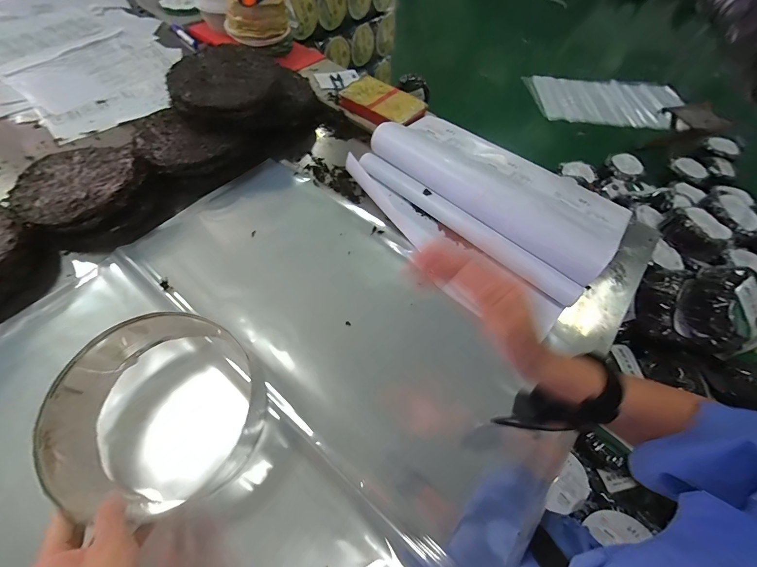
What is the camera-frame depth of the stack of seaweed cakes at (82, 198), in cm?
57.6
